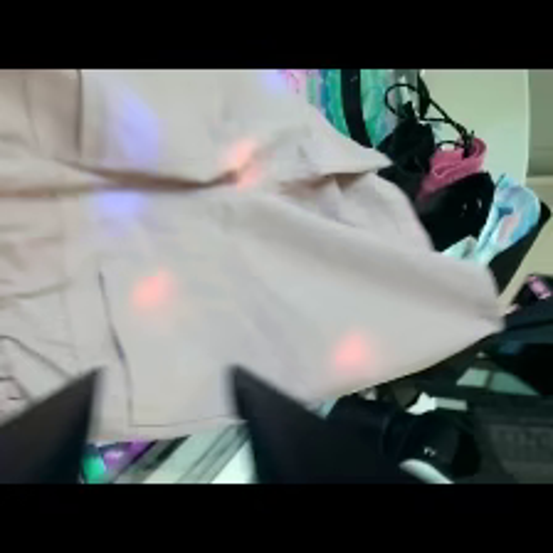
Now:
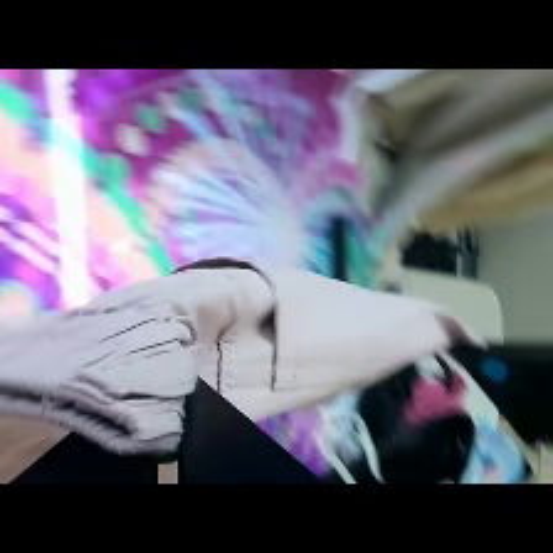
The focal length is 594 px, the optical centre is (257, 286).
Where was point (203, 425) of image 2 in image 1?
on the gripper
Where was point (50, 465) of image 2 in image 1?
on the gripper
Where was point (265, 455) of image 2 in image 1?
on the gripper
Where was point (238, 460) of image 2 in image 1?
on the gripper
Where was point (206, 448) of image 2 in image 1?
on the gripper
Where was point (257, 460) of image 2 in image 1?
on the gripper
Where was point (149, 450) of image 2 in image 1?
on the gripper
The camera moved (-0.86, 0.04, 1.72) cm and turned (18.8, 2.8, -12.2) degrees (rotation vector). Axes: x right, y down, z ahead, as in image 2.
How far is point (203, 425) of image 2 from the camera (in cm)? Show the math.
Match in image 1: it moves with the camera, so can't triangulate
Depth ≈ 12.1 cm
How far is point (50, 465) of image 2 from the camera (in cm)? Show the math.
Match in image 1: it moves with the camera, so can't triangulate
Depth ≈ 10.3 cm
